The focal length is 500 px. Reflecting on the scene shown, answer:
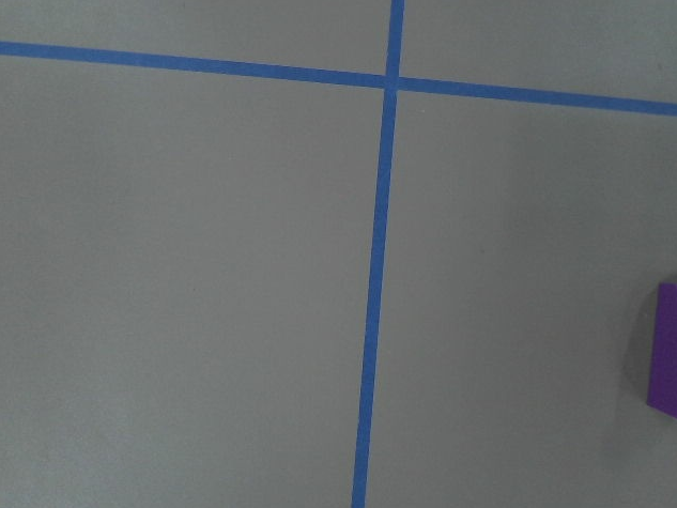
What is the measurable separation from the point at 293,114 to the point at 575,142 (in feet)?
0.702

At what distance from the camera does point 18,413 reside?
0.362 m

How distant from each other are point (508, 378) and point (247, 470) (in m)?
0.207

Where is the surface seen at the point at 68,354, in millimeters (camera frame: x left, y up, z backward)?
(197, -74, -363)

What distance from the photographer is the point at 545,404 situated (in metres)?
0.375

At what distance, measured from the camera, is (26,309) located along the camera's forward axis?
14.26 inches

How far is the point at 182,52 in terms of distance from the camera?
36.6cm

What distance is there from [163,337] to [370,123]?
0.220m

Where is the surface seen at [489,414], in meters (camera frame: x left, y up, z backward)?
(-0.114, -0.121, -0.374)

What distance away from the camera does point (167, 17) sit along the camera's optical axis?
366 millimetres

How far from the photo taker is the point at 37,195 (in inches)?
14.28

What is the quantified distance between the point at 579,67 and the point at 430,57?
114 mm

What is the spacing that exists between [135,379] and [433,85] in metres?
0.310

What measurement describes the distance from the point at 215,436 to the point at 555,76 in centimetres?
37.1

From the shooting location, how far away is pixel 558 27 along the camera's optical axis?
0.376m

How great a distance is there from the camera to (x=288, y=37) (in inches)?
14.52

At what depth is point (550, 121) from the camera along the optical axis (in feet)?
1.234

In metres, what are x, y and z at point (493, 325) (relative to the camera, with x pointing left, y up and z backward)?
(-0.117, -0.054, -0.374)
